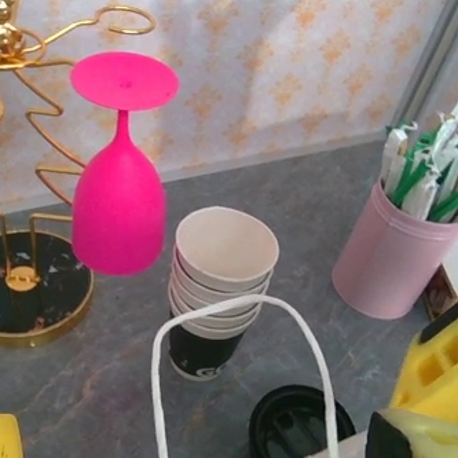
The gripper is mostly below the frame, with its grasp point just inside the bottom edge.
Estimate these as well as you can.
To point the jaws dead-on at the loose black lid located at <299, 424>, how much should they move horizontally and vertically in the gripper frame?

10.0 centimetres to the right; 28.2 centimetres down

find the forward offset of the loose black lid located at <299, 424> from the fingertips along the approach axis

28.9 centimetres

